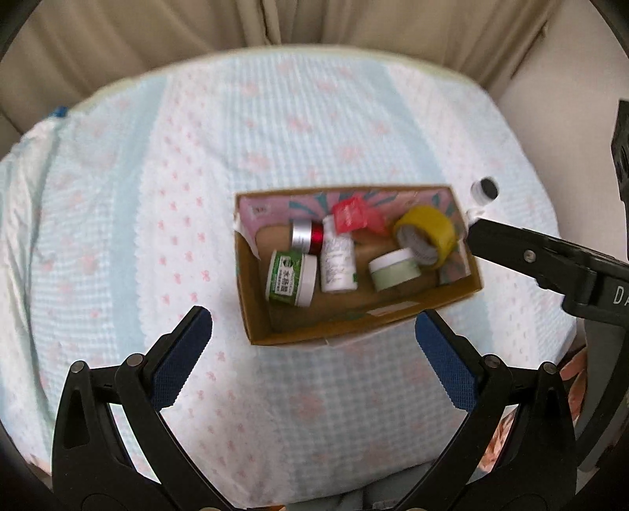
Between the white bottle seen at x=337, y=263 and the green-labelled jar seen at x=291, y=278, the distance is 2.6 inches.
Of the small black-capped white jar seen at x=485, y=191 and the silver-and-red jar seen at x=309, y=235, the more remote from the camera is the small black-capped white jar.
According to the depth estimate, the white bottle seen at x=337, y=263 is 12.2 inches from the camera.
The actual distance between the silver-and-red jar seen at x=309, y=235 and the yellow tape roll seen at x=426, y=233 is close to 6.4 inches.
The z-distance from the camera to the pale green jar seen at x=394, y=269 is 12.6 inches.
